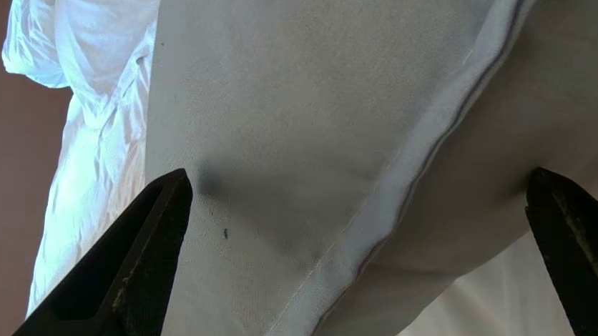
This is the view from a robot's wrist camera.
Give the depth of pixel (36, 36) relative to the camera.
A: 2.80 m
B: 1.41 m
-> B
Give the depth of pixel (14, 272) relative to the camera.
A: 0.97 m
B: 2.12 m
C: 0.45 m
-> B
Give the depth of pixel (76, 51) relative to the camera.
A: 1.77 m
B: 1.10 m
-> B
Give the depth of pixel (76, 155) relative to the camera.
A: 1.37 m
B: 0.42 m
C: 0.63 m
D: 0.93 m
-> A
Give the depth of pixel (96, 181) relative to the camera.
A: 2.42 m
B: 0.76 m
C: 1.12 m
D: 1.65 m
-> C
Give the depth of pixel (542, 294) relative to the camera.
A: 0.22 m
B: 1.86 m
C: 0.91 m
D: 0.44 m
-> A
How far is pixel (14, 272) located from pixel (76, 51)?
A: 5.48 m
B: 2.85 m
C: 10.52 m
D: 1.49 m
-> D
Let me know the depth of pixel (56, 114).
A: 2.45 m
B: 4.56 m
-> A
